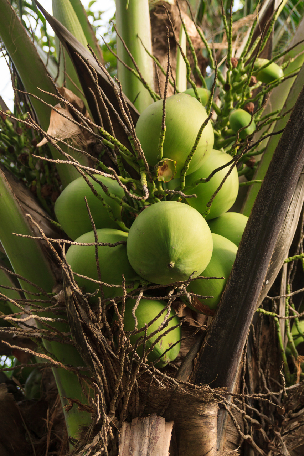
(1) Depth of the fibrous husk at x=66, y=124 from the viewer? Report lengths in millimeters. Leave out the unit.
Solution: 1172
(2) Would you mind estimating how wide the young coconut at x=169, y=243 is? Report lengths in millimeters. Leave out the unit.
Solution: 166
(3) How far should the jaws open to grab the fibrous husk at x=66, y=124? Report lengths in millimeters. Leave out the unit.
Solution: 106
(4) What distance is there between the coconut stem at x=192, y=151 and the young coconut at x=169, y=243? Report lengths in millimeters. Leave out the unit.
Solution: 197
